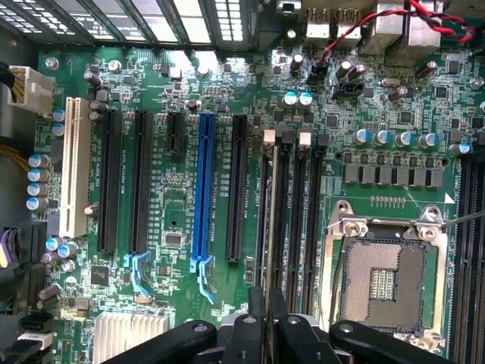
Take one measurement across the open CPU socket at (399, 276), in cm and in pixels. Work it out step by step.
Physical size ≈ 7.8 cm
Edge pixels: (322, 272), (445, 279)
Size in the image = √((445 - 322)² + (279 - 272)²) = 123 px
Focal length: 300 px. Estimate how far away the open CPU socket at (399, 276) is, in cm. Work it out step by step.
Distance from the camera = focal length × physical size / size in the image = 300 × 7.8 / 123 = 19.0 cm
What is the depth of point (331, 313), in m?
0.189
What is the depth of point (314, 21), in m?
0.172
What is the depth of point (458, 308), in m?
0.184
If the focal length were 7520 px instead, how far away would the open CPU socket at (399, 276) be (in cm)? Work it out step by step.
Distance from the camera = focal length × physical size / size in the image = 7520 × 7.8 / 123 = 476.9 cm
